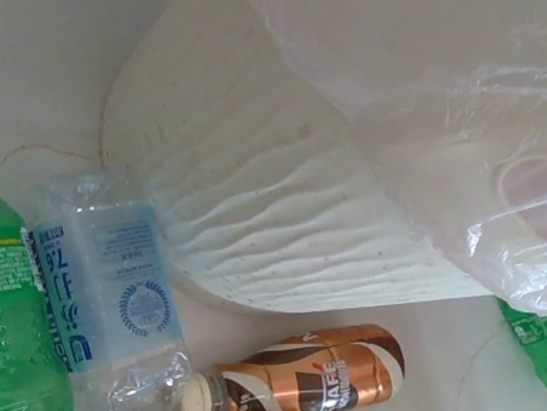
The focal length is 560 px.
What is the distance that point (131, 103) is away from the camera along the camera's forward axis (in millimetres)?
325

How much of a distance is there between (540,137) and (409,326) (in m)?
0.375

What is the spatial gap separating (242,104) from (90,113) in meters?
0.164

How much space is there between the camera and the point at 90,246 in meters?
0.285

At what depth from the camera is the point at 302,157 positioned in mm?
219

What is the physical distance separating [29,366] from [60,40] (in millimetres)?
207

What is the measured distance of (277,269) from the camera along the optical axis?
284 mm

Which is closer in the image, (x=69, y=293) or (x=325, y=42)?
(x=325, y=42)

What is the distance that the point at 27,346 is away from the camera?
0.841ft

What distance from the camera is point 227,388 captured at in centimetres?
33.0

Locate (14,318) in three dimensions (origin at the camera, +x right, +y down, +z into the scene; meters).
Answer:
(-0.113, 0.050, 0.254)

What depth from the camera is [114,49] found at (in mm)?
388

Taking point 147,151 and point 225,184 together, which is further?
point 147,151

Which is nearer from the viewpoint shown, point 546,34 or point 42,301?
point 546,34

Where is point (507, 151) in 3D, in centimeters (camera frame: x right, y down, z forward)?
(6.8, -1.6, 15.9)

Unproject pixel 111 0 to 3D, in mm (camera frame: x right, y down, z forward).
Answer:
(-107, -136, 397)

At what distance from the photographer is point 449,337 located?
0.530m

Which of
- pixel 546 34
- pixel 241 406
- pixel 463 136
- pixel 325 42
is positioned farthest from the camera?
pixel 241 406

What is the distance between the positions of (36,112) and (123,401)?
0.176 m

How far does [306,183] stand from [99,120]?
0.192 meters

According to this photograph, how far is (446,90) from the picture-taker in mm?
160

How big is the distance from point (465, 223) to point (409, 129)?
0.035 m

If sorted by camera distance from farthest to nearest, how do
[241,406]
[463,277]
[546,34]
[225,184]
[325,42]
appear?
1. [241,406]
2. [225,184]
3. [463,277]
4. [325,42]
5. [546,34]
